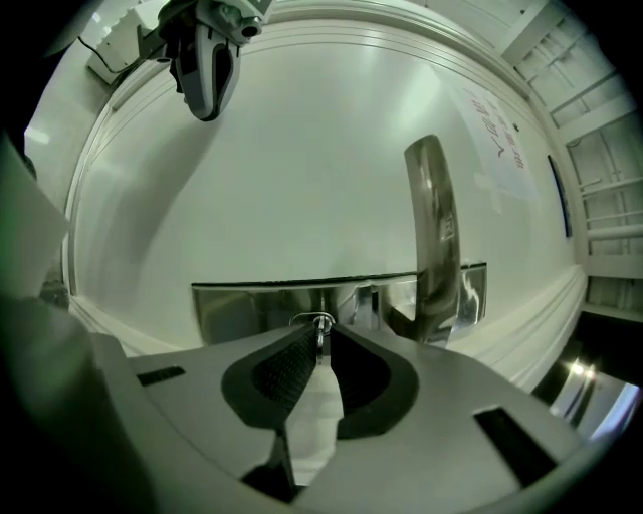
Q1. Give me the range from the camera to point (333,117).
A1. ~138 mm

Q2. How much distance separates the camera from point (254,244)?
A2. ~134 mm

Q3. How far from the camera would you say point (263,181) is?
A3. ~137 mm

